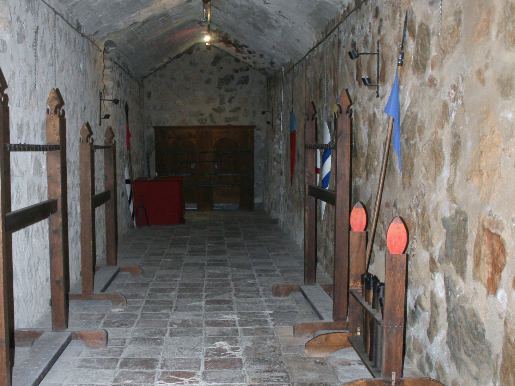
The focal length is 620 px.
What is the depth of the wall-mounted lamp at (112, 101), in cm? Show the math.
Opposite edges: (100, 91), (100, 125)
Real span: about 39.1 cm
Apparent span = 125 - 91 = 34 px
Distance = focal length * real span / apparent span = 620 * 39.1 / 34 = 713.0 cm
